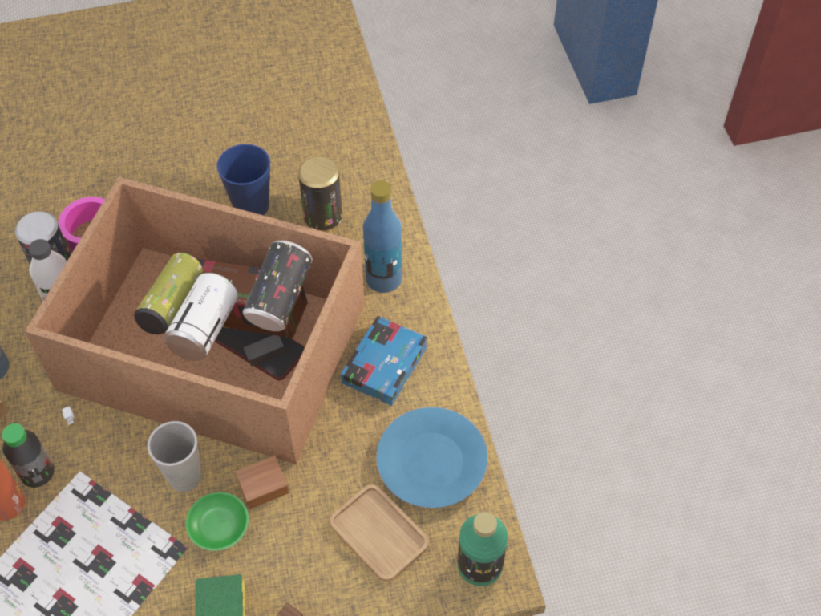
[request] Where along the depth axis is the plug @ (68, 415), counting from the camera, in cm? Round it.
[reply] Around 178 cm
[request] How far away does the plate @ (431, 457) sit from the point where this was shot, in cm? Round it.
[reply] Around 175 cm
[request] Range to the can @ (277, 285), in cm? Round it.
[reply] Around 171 cm
[request] Taking depth into account, what's the distance between the plate @ (431, 457) and the plug @ (68, 415), in cm? Round it.
[reply] Around 55 cm
